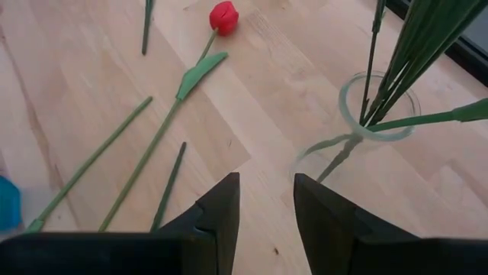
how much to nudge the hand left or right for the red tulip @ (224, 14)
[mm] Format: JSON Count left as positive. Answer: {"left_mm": 37}
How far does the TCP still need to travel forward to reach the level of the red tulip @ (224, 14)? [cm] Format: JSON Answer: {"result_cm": 26.2}
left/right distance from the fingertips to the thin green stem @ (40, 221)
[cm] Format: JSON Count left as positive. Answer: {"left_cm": 22.1}
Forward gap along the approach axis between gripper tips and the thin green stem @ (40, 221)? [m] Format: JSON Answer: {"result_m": 0.109}
